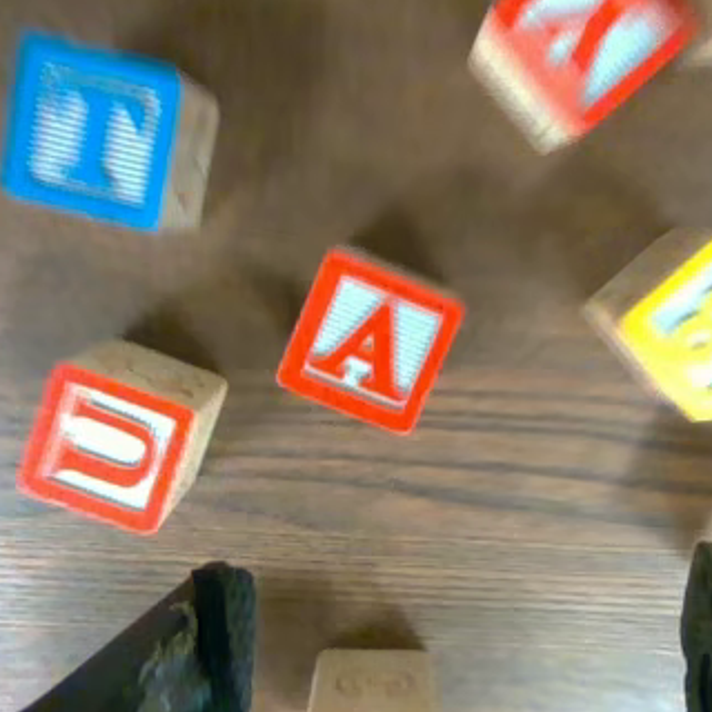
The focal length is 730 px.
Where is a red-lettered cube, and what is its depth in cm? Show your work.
Location: (127, 412)
Edge pixels: (92, 515), (150, 349)
Size in the image = √((150 − 92)² + (515 − 349)²) = 176 px
Physical size ≈ 3.8 cm
Depth = focal length × physical size / size in the image = 730 × 3.8 / 176 = 15.8 cm
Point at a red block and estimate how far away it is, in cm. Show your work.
Location: (377, 328)
Edge pixels: (342, 409), (399, 272)
Size in the image = √((399 − 342)² + (409 − 272)²) = 148 px
Physical size ≈ 3.1 cm
Depth = focal length × physical size / size in the image = 730 × 3.1 / 148 = 15.3 cm
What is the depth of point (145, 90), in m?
0.14
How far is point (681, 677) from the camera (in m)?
0.20
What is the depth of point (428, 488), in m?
0.19
